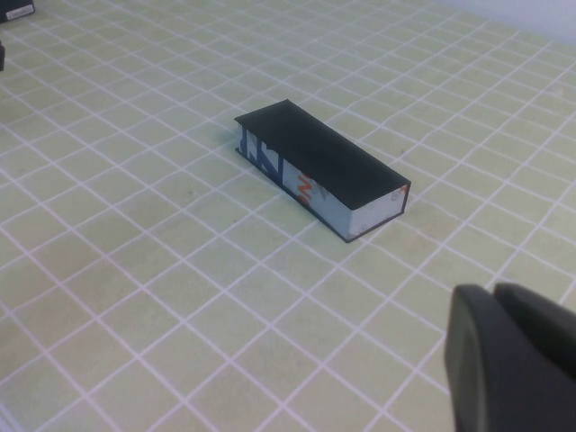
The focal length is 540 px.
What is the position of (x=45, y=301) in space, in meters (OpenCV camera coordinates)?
(-0.181, 0.055, 0.414)

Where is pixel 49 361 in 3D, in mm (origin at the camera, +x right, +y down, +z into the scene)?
(-162, 92, 377)

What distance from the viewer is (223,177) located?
53.6 cm

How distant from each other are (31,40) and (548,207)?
2.181ft

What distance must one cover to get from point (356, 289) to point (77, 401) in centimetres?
21.9

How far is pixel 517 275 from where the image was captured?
1.489 feet

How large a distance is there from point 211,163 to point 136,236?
0.123 m

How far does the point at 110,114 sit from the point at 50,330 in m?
0.295

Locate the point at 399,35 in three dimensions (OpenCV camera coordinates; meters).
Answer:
(0.160, -0.273, 0.781)

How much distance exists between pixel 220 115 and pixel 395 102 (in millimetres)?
209

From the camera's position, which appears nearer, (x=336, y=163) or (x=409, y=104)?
(x=336, y=163)

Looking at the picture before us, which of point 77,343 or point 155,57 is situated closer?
point 77,343

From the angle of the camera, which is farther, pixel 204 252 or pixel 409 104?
pixel 409 104

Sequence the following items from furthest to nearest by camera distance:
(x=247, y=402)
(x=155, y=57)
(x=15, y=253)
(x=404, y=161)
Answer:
(x=155, y=57)
(x=404, y=161)
(x=15, y=253)
(x=247, y=402)

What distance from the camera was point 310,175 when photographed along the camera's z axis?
1.545ft

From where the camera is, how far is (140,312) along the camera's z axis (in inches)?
16.18

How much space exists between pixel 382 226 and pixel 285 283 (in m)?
0.109

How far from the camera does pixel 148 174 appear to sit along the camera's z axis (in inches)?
21.16

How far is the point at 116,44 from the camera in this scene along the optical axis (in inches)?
28.87

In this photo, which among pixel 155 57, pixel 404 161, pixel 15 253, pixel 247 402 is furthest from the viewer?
pixel 155 57

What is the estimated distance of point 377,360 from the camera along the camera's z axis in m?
0.392

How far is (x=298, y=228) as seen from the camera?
484 millimetres

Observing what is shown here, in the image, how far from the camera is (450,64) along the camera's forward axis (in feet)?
2.373
